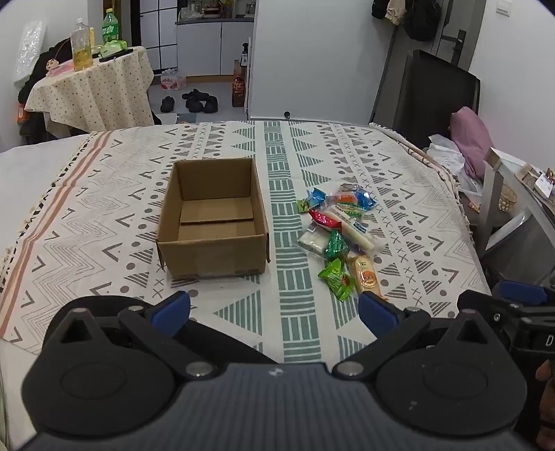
Prompt: What's the distance to the surface at (175,71) from the camera position? (Unit: cm)
Response: Around 225 centimeters

Prompt: which one is more distant the surface at (181,168) or the surface at (327,120)
Response: The surface at (327,120)

Prompt: Distance from the surface at (166,84) to the surface at (396,141)? (Unit: cm)
Response: Around 242 centimeters

Prompt: What's the camera's distance to the surface at (256,289)? (Unit: cm)
Response: Around 39 centimeters

Prompt: the surface at (166,84) vs the surface at (396,141), which is further away
Response: The surface at (166,84)

Prompt: Determine whether the surface at (228,56) is located at a distance greater than 100 centimeters from the camera.
Response: Yes

Prompt: how far the surface at (175,71) from the surface at (327,120)
(Unit: cm)
Response: Around 179 centimeters

Prompt: how far is the surface at (228,56) from the surface at (181,168) in real life
(Unit: cm)
Response: Around 253 centimeters

